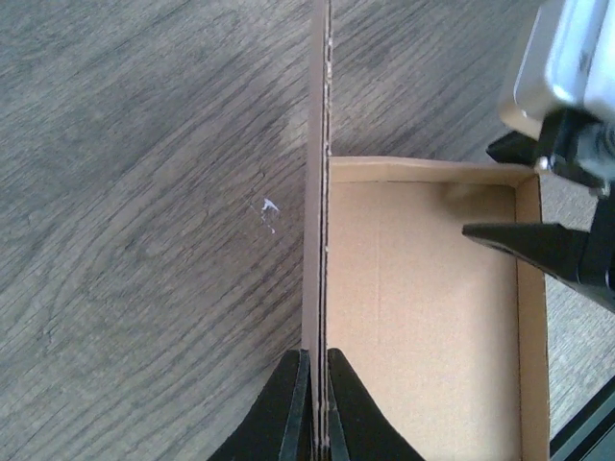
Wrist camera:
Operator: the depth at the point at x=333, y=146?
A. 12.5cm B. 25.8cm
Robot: B.
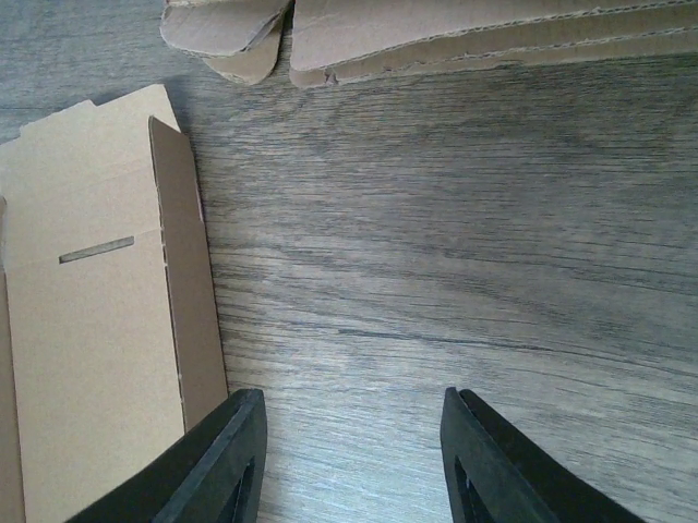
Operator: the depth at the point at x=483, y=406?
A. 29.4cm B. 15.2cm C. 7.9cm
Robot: C.
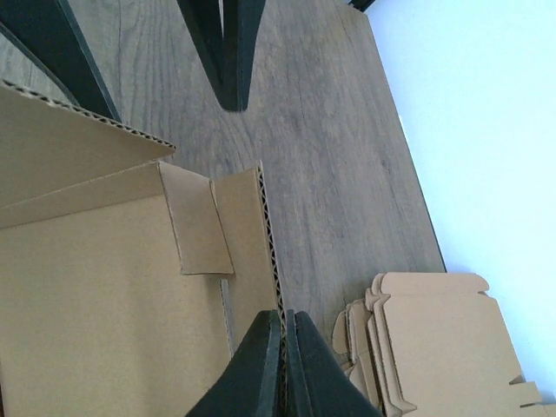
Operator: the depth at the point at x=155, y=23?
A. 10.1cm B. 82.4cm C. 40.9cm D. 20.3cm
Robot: C.
